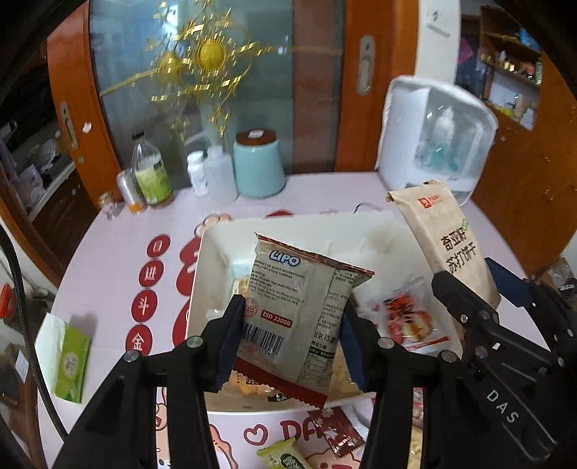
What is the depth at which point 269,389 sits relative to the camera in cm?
18.4

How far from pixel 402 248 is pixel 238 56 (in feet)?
1.65

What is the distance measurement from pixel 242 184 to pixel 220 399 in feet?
1.33

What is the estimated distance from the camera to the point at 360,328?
0.282 ft

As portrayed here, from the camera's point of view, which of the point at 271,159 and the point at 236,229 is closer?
the point at 236,229

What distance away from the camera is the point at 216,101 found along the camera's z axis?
41.2cm

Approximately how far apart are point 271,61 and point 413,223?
0.47 metres

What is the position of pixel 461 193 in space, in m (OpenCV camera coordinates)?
(0.449, -0.132, 0.430)

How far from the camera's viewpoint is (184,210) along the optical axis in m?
0.47

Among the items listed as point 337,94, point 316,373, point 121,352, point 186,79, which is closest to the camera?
point 316,373

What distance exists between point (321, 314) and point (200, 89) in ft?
1.70

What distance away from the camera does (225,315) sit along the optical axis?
0.321ft

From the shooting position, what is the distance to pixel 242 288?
0.965ft

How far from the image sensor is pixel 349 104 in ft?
1.47

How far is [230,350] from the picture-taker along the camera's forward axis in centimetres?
8.5

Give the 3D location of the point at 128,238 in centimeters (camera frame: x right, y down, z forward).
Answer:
(-35.9, -1.5, 41.1)

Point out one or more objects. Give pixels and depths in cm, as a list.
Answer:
- Lipo snack packet (292,307): 10.6 cm
- red-printed packet (408,318): 23.9 cm

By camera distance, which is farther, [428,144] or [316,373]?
[428,144]
